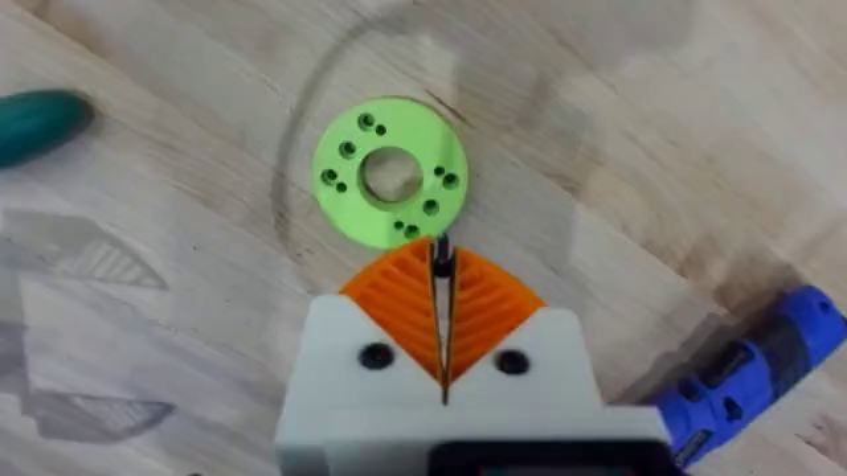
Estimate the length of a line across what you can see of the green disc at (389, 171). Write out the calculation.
Actual span ≈ 8.7 cm
Endpoints: (316, 193), (463, 149)
Span in pixels = √((463 − 316)² + (193 − 149)²) = 153 px
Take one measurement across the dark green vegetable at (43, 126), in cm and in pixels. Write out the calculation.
Actual span ≈ 3.1 cm
Endpoints: (36, 91), (49, 149)
Span in pixels = √((49 − 36)² + (149 − 91)²) = 59 px
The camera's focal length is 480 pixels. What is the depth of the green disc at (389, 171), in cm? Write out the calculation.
Depth = focal length × actual span ÷ span in pixels = 480 × 8.7 ÷ 153 = 27.3 cm
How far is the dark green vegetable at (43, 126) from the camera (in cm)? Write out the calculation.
Depth = focal length × actual span ÷ span in pixels = 480 × 3.1 ÷ 59 = 25.2 cm
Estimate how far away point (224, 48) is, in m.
0.268
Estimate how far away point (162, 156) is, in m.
0.289
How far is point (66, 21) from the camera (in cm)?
26.3
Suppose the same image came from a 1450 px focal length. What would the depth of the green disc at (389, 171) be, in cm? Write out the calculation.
Depth = focal length × actual span ÷ span in pixels = 1450 × 8.7 ÷ 153 = 82.5 cm
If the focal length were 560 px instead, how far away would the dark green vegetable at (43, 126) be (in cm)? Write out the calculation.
Depth = focal length × actual span ÷ span in pixels = 560 × 3.1 ÷ 59 = 29.4 cm
